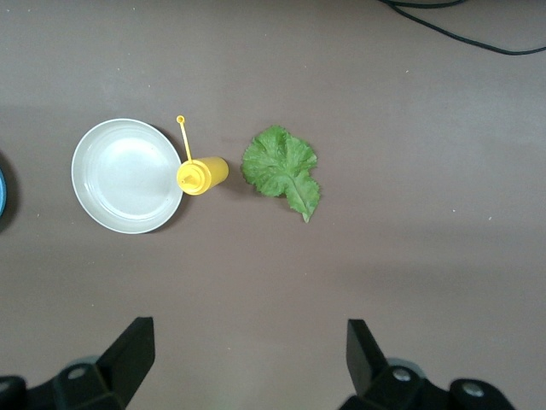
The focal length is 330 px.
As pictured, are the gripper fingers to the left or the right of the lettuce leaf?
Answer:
Left
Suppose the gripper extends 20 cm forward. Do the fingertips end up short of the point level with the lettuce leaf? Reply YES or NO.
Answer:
YES
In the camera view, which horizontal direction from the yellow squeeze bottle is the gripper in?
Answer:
Right
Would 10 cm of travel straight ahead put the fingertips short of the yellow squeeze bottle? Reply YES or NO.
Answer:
YES
